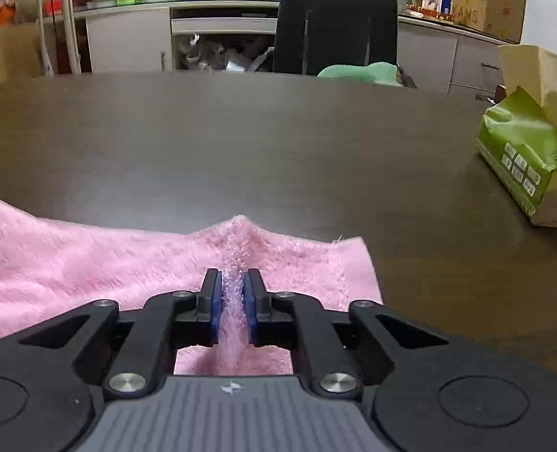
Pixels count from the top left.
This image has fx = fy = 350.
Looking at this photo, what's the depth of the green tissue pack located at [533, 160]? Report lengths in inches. 9.6 in.
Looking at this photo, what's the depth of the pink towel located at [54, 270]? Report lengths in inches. 6.6 in.
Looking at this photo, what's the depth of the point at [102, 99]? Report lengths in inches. 15.9 in.
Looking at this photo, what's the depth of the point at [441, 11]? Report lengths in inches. 52.8 in.
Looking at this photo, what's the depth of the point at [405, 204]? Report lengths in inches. 10.2 in.
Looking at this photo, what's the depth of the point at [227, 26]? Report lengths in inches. 51.5 in.
